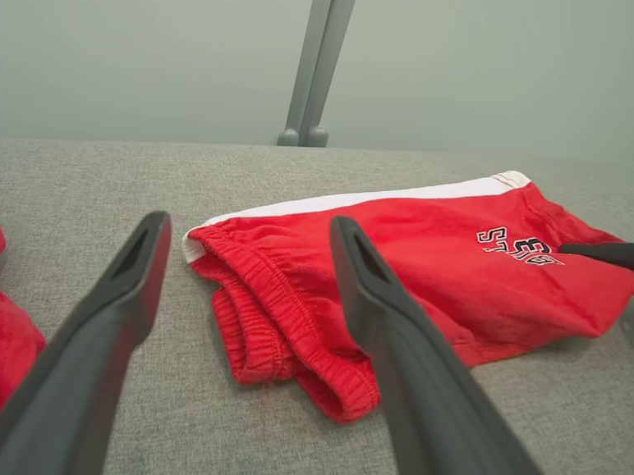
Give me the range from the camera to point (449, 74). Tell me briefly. The camera sees point (449, 74) at a depth of 705 mm.
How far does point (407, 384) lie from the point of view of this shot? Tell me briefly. Seen from the camera, point (407, 384) lies at a depth of 73 mm.
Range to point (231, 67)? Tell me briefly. Point (231, 67) has a depth from the camera of 570 mm.
